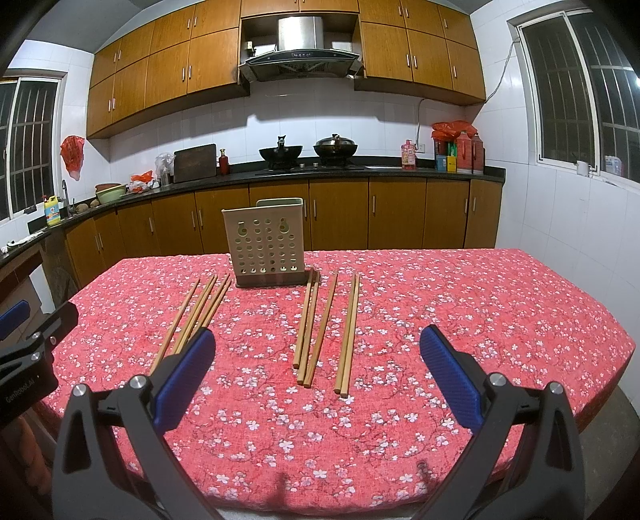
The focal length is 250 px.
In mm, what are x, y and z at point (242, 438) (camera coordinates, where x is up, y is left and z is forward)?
(-157, 68, 168)

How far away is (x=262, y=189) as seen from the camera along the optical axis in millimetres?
1454

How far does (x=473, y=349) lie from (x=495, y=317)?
9.6 centimetres

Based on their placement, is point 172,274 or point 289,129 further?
point 289,129

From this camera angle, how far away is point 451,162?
1751 mm

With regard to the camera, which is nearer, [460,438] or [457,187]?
[460,438]

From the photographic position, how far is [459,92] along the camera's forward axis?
1.395 m

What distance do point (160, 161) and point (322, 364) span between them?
7.354ft

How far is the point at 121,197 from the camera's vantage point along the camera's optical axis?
158.2 centimetres

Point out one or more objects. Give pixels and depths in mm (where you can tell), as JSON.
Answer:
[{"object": "white tiled wall", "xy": [568, 224]}, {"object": "table", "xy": [500, 304], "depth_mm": 331}]

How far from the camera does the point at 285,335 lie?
1.008 ft

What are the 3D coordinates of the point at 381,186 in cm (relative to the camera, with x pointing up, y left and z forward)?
(47.8, -39.6, 149.1)

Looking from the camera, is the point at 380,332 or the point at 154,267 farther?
the point at 154,267

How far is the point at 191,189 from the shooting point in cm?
141.1

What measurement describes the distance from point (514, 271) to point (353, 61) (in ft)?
5.546

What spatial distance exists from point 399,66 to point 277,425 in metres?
2.060

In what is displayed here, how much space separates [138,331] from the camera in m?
0.294

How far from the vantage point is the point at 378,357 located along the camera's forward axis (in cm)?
26.3
